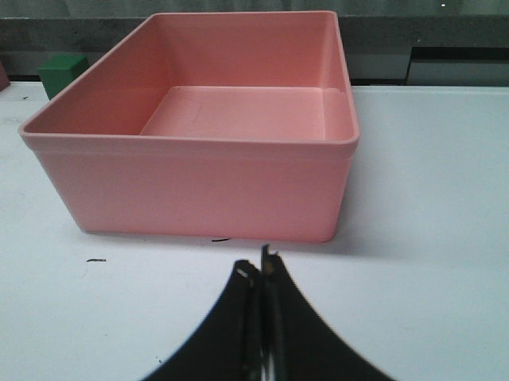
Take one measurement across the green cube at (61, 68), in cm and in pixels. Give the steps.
True size ≈ 6.4 cm
Endpoints: (43, 84), (79, 55)
Size in pixels = √((79 − 43)² + (84 − 55)²) = 46 px
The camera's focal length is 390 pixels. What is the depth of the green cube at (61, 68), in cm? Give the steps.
Distance = focal length × true size ÷ size in pixels = 390 × 6.4 ÷ 46 = 54.3 cm
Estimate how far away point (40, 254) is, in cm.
32.5
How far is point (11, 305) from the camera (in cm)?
28.5
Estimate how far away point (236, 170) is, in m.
0.273
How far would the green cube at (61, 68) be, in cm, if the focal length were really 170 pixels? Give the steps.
Distance = focal length × true size ÷ size in pixels = 170 × 6.4 ÷ 46 = 23.7 cm
